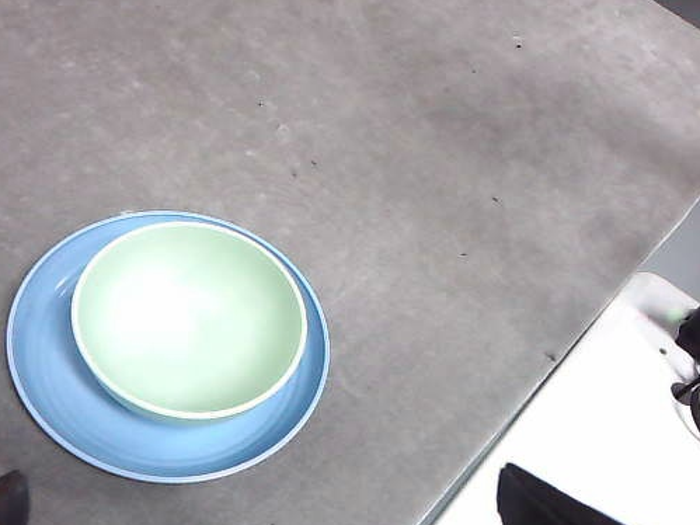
Question: Is the blue plate's width under 50 cm? Yes or no?
Answer: yes

Question: Checking: how far is the blue plate from my camera right now?
Answer: roughly 38.0 cm

